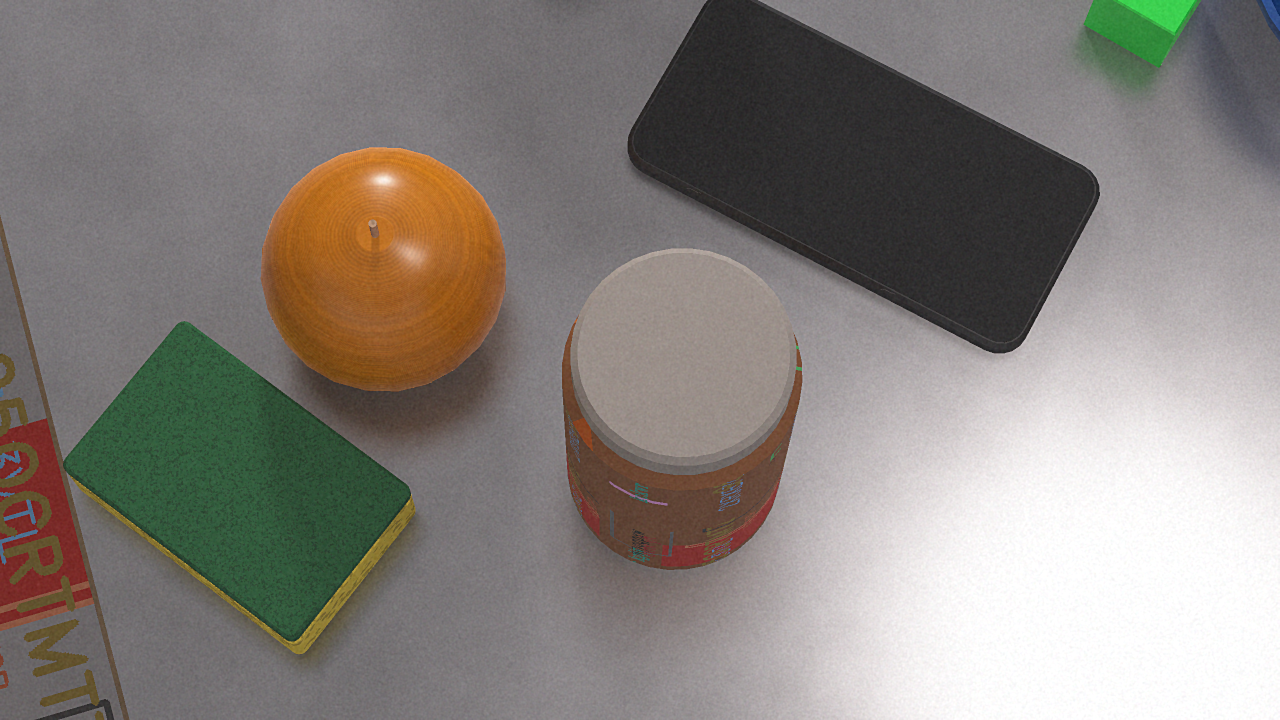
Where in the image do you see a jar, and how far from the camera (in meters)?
[679,407], 0.795 meters

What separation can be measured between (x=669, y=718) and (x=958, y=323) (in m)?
0.160

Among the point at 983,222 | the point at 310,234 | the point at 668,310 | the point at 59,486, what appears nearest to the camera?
the point at 668,310

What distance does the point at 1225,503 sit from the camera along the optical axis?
3.046 feet

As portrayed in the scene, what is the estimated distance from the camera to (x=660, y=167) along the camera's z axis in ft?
3.116

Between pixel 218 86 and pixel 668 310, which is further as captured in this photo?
pixel 218 86

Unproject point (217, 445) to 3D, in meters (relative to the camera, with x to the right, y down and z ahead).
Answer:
(-0.133, 0.027, 0.901)

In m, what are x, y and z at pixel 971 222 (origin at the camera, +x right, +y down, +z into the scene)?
(0.110, -0.046, 0.946)

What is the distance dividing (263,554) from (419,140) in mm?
158

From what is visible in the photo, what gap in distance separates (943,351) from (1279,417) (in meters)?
0.112

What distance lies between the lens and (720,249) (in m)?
0.951

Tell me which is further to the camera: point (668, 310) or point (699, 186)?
point (699, 186)

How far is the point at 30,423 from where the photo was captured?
165.4 centimetres

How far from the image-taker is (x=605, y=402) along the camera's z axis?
0.795 meters

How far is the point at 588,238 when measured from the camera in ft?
3.122

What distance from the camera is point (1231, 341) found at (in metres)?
0.944

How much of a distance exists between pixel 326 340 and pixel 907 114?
214 mm

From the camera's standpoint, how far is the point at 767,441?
810 mm
